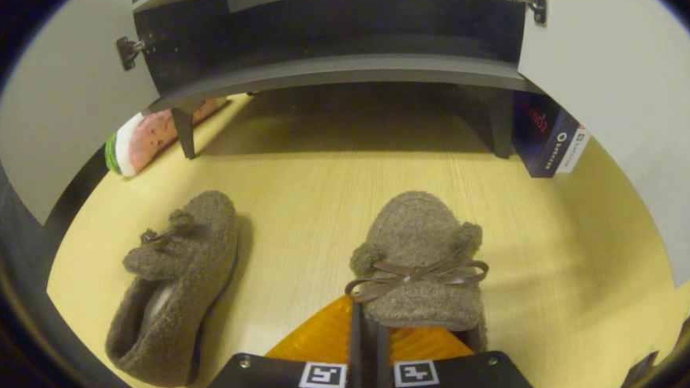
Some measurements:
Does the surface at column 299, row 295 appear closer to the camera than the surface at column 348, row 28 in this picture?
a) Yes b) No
a
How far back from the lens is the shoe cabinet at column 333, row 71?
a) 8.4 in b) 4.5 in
a
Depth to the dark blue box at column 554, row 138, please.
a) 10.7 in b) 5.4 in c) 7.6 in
c
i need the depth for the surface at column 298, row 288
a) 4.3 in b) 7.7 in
b
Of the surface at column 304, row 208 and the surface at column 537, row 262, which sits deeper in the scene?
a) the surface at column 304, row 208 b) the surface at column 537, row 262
a
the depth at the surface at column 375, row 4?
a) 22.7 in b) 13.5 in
b
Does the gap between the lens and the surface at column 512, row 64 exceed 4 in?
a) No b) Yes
b
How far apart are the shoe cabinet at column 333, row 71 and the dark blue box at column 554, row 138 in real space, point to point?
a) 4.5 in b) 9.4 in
b
